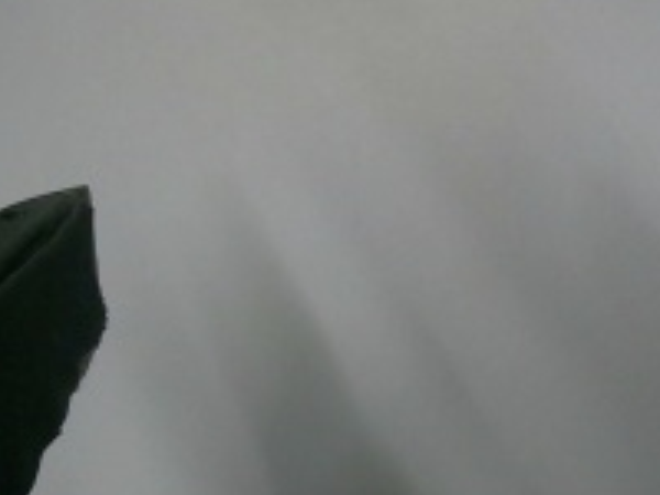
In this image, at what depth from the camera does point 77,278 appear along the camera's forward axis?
8.7 cm

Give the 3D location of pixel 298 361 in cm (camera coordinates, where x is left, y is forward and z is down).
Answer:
(0.7, 16.0, 2.5)

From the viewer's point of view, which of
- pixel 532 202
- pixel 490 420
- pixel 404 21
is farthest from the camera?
pixel 404 21

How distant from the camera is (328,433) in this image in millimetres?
153

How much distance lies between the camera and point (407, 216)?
17.3 cm

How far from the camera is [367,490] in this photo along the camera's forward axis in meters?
0.147

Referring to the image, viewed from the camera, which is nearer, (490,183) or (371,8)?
(490,183)

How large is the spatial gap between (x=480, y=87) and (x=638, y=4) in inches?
2.05

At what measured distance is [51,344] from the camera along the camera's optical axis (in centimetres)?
8.1

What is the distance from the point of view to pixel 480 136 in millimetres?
180

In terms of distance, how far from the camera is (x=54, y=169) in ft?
0.623

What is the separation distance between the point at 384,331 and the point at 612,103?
0.273 feet

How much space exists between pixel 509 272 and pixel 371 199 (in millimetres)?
37

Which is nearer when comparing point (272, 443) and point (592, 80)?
point (272, 443)

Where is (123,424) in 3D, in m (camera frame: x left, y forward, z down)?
(0.045, 0.159, 0.038)

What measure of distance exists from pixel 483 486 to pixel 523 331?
33 mm

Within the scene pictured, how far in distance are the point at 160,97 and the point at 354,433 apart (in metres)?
0.106

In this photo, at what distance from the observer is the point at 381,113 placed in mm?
186

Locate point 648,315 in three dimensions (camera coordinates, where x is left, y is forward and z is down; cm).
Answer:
(-6.8, 15.6, 1.4)

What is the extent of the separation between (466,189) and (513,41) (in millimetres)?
49

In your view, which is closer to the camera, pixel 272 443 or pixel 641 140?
pixel 272 443

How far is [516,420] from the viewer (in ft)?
0.491

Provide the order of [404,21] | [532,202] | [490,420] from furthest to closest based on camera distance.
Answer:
[404,21]
[532,202]
[490,420]
